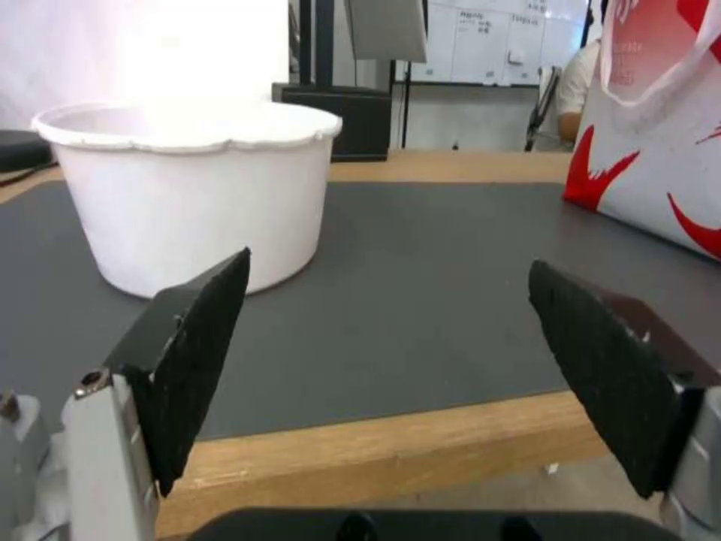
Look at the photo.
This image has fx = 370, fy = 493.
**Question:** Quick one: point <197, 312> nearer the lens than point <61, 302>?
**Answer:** Yes.

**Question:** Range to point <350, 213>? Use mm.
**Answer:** Estimated at 444 mm.

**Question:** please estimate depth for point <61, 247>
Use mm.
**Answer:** The depth is 326 mm.

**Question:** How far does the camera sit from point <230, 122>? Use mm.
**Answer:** About 405 mm.

